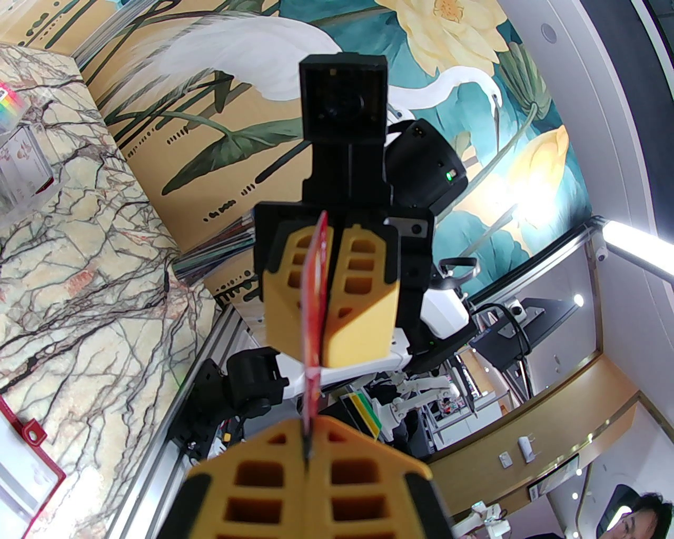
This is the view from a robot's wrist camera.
I need the actual distance from the spot at (473, 81) to the spot at (481, 253), not the on-screen one.
=> Around 392 millimetres.
I need the actual distance from the spot at (183, 430) to the spot at (313, 453), not the on-screen one.
=> Around 434 millimetres.
I need the actual distance from the spot at (353, 10) to the spot at (447, 91), not the on-screen one.
=> Around 268 millimetres.
What depth does the camera see the spot at (447, 91) at?
=> Around 639 millimetres.
Could you check if the spot at (473, 81) is closer to the camera than 1000 millimetres? Write 1 for yes and 0 for no.
=> 1
